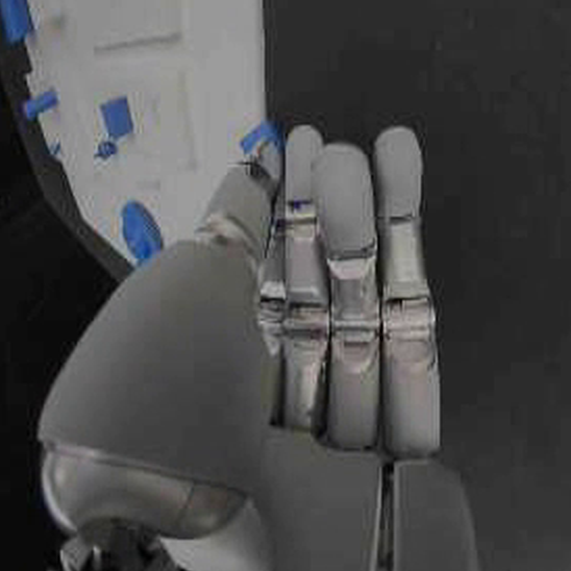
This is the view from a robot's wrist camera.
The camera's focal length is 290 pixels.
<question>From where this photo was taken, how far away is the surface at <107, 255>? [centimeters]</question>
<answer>43.3 cm</answer>
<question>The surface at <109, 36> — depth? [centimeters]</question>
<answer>14.1 cm</answer>
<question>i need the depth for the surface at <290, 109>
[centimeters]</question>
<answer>13.2 cm</answer>
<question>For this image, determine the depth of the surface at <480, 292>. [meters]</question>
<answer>0.133 m</answer>
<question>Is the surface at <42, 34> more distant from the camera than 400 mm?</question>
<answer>no</answer>
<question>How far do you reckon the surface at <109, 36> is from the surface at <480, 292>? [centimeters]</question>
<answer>26.7 cm</answer>
